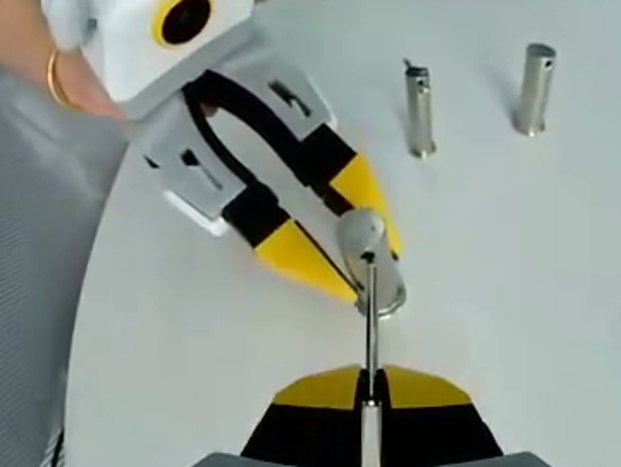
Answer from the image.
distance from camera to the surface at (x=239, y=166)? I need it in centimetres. 16.0
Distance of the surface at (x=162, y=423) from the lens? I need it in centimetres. 17.4
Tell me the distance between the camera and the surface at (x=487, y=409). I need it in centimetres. 13.8
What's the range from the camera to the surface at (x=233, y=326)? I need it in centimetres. 19.8
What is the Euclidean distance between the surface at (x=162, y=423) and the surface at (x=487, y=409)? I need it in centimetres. 16.9
